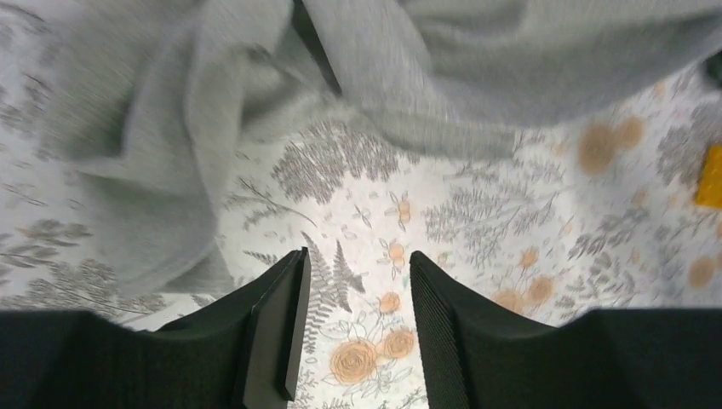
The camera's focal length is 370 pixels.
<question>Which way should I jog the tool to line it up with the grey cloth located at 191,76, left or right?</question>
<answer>Looks like left.</answer>
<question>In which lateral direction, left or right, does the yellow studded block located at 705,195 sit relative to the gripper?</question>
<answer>Pretty sure it's right.</answer>
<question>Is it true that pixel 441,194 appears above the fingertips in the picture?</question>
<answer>Yes.</answer>
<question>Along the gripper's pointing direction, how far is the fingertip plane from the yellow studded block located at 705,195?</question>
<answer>17.3 centimetres along the approach axis.</answer>
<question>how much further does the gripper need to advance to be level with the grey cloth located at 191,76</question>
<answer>7.3 centimetres forward.</answer>
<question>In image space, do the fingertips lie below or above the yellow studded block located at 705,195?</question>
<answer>The fingertips appear below the yellow studded block located at 705,195 in the picture.</answer>
